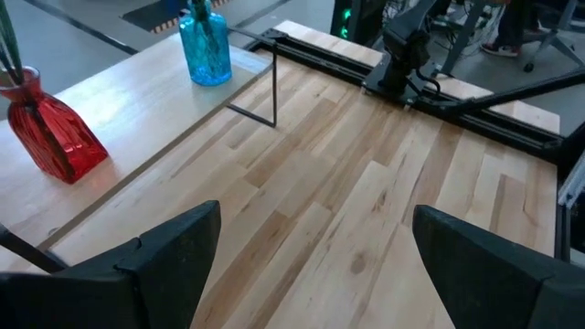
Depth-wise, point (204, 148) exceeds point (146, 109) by 16 cm.
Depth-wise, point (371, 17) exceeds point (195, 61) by 154 cm.
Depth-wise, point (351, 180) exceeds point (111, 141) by 18 cm.
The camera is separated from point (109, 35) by 245 cm.
